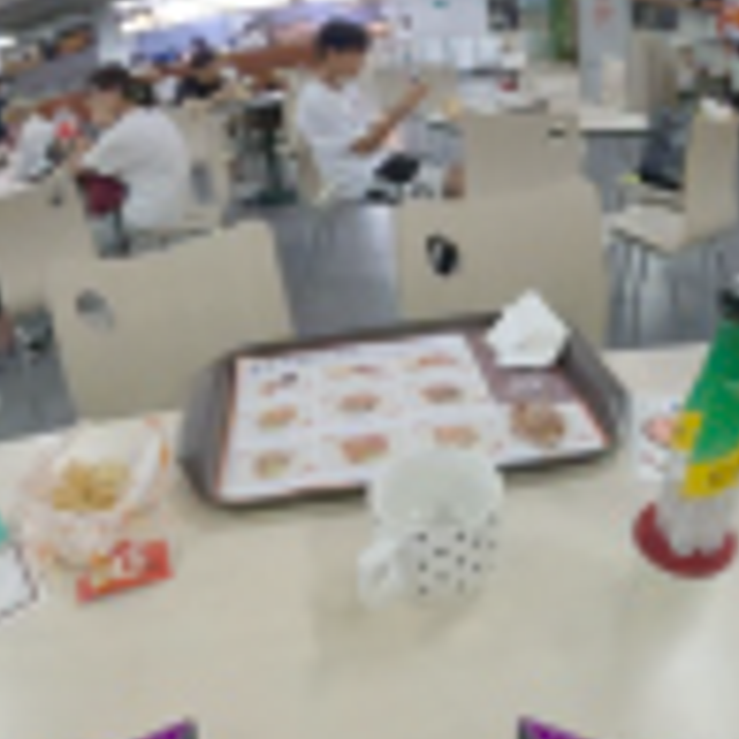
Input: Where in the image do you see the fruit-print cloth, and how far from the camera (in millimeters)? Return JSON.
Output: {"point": null, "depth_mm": null}
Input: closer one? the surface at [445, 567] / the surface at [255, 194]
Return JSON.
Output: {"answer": "surface at [445, 567]"}
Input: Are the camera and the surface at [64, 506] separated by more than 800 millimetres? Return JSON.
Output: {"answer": false}
